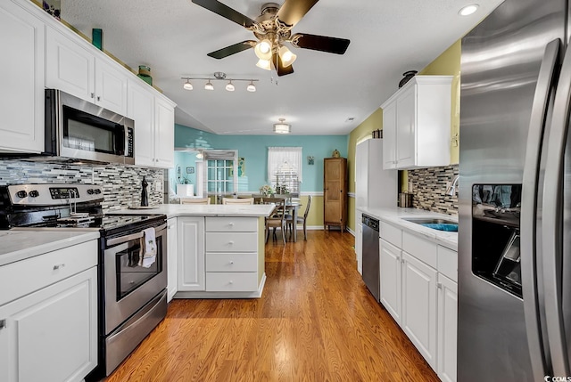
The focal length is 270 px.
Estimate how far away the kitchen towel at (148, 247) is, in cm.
200.2
